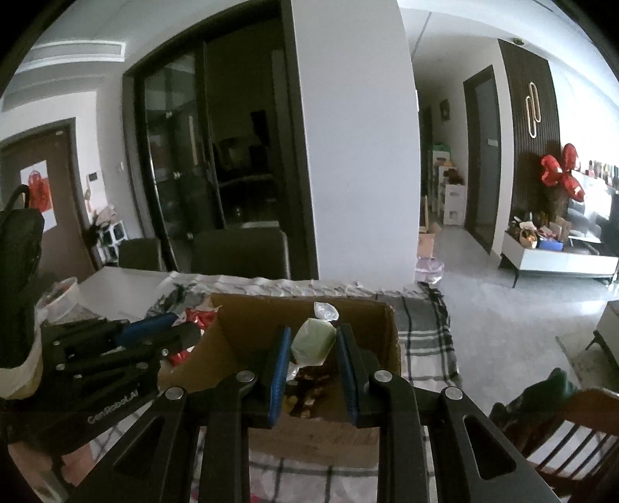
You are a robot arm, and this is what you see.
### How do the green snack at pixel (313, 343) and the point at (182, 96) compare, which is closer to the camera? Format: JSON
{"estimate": "green snack at pixel (313, 343)"}

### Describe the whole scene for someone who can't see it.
A robot gripper reaches over a table covered with a plaid cloth in what looks like a home, with a pale wrapped item between its fingers. Behind the table are chairs, a dark-framed glass door and a white wall. To the right, a hallway and a living area with red balloons can be seen.

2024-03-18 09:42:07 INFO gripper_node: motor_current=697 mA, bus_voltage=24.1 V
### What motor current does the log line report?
The log line reports a motor current of 697 mA.

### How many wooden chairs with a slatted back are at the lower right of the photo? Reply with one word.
One

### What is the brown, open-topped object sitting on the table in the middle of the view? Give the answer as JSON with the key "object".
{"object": "cardboard box"}

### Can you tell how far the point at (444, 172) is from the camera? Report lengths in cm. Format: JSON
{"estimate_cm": 297}

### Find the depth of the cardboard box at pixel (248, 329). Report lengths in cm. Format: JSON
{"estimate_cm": 31}

